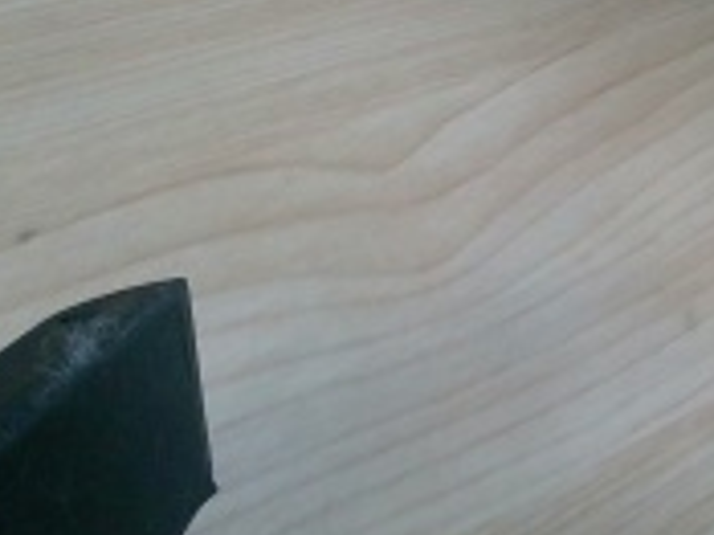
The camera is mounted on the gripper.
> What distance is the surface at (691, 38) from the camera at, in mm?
199 mm
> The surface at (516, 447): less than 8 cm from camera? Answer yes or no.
no
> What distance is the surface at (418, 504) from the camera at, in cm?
14.4 cm
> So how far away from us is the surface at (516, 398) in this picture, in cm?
15.2 cm
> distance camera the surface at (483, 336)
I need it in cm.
15.9 cm
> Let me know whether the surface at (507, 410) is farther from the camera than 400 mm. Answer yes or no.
no
